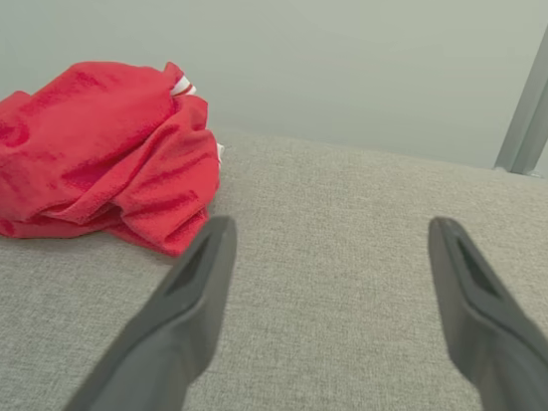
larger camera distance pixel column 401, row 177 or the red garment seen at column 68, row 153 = pixel column 401, row 177
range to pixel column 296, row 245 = 31.0 centimeters
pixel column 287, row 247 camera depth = 30.7 centimeters
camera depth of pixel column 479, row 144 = 75.8 centimeters
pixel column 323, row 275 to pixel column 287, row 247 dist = 3.2 centimeters
